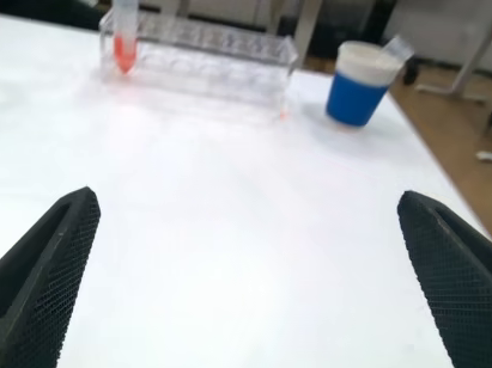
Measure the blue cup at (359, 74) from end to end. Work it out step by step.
True size ≈ 10.3 cm
Edges: (334, 117), (377, 47)
Size in pixels = √((377 − 334)² + (117 − 47)²) = 82 px
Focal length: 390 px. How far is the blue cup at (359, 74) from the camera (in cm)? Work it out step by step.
Depth = focal length × true size ÷ size in pixels = 390 × 10.3 ÷ 82 = 49.0 cm
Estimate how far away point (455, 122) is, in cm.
248.0
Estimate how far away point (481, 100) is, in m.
2.85
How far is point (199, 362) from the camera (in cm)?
24.0
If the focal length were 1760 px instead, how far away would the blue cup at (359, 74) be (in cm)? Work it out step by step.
Depth = focal length × true size ÷ size in pixels = 1760 × 10.3 ÷ 82 = 221.1 cm
